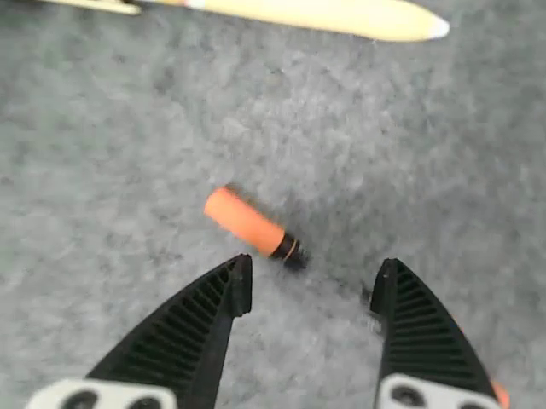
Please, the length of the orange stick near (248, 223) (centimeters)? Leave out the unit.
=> 4.2
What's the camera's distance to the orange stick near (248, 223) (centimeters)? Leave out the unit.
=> 12.5
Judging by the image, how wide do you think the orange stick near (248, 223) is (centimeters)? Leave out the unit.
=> 1.0
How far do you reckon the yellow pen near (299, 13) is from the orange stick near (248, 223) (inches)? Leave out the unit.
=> 2.5
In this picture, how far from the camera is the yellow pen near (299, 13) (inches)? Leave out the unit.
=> 4.3
